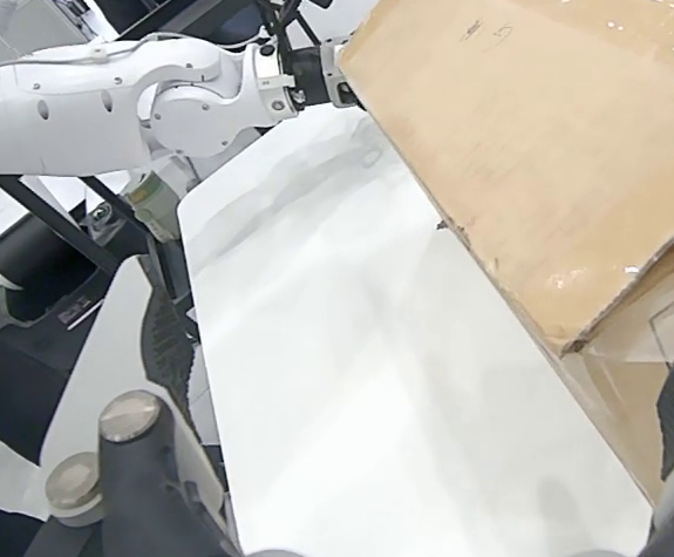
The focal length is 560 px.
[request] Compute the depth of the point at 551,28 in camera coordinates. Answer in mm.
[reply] It's 220 mm away.
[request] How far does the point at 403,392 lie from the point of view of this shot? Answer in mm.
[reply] Around 392 mm.
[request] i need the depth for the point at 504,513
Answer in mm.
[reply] It's roughly 305 mm from the lens.
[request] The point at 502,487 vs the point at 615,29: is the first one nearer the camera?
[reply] No
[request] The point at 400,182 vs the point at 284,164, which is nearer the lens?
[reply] The point at 400,182, by the look of it.
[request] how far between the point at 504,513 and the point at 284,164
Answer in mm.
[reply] My estimate is 480 mm.
